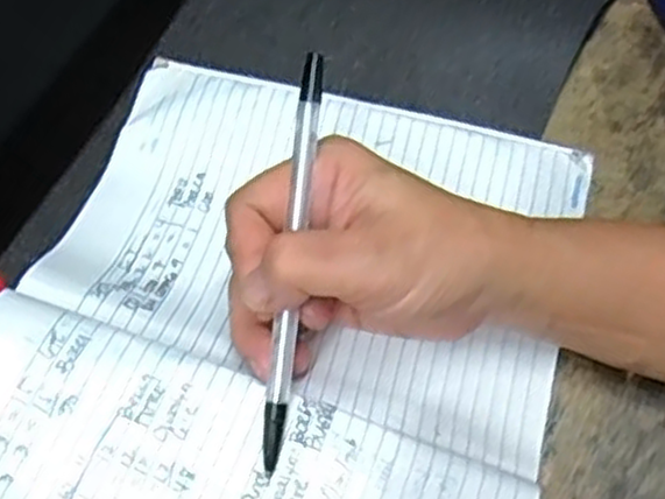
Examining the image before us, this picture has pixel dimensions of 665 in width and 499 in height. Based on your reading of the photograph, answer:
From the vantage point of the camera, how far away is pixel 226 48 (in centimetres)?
38.1

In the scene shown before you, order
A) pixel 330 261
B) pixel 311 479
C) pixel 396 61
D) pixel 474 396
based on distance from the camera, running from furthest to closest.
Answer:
pixel 396 61
pixel 474 396
pixel 311 479
pixel 330 261

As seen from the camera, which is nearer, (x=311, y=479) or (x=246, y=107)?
(x=311, y=479)

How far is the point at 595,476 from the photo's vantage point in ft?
1.017

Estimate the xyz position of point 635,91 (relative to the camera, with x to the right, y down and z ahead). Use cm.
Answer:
(13.4, -7.0, 37.4)

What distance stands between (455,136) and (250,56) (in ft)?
0.325

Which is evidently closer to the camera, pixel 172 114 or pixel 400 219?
pixel 400 219

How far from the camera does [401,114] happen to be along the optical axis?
0.363m

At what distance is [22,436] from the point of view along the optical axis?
0.270 meters

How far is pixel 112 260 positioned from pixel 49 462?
8.9 cm

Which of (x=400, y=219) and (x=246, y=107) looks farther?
(x=246, y=107)

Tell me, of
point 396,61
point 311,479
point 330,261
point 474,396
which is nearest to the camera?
point 330,261

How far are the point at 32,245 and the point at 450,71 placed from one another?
0.630ft

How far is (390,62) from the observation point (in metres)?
0.368

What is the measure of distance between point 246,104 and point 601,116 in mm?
156

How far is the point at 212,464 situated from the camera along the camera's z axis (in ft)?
0.925

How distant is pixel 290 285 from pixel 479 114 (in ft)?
0.472

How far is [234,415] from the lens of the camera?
0.288m

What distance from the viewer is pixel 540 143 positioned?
1.166 feet

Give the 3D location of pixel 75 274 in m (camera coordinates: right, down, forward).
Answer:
(-0.096, 0.009, 0.317)

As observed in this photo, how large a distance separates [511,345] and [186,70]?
18.6 cm

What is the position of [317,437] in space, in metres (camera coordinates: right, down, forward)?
(-0.005, 0.064, 0.289)

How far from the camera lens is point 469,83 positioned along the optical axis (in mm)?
363
